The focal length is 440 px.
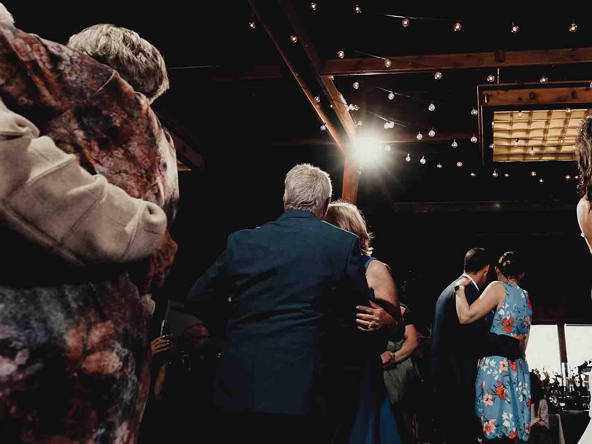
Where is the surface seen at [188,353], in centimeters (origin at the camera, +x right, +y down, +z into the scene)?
(-93, 118, 418)

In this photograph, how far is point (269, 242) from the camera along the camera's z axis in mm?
1777

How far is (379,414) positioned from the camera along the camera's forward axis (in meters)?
1.81

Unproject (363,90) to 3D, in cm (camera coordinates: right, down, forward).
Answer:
(85, -162, 524)

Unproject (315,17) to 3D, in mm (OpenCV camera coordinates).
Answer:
(195, -1931, 4057)

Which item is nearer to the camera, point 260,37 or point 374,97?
point 260,37

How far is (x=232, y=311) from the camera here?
1756 mm

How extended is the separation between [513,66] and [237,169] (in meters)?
4.58

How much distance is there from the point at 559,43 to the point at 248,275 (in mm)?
4298

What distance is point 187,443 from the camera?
13.0 feet

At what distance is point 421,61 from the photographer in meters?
4.13

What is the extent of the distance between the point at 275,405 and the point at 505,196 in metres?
7.56

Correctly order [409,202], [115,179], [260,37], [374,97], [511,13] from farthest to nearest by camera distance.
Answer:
[409,202]
[374,97]
[260,37]
[511,13]
[115,179]

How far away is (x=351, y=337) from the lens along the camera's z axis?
1764 millimetres

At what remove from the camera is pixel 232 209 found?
7.86 m

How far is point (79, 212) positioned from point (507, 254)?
389 centimetres

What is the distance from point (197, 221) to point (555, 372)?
8.37m

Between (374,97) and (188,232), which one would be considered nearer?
(374,97)

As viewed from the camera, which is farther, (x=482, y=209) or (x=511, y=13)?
(x=482, y=209)

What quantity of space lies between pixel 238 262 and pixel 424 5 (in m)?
3.33

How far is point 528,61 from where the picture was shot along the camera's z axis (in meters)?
3.80

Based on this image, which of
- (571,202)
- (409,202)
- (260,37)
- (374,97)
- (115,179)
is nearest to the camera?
(115,179)

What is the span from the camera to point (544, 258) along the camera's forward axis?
9431mm
